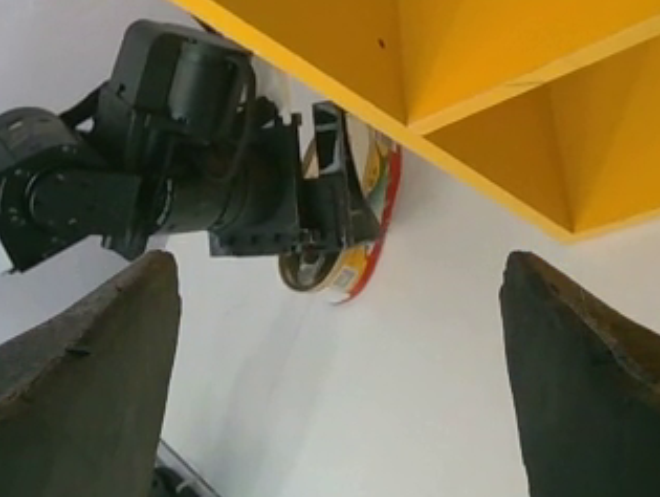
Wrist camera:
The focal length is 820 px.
**Question:** Which of the spot at x=485, y=481 and the spot at x=47, y=305 is the camera farther from?
**Answer:** The spot at x=47, y=305

**Question:** How far back from the lens is the spot at x=386, y=34 in cm? No need to be exact.
**Answer:** 40 cm

**Question:** Given 40 cm, is the spot at x=302, y=397 nearer the camera than that?
**Answer:** No

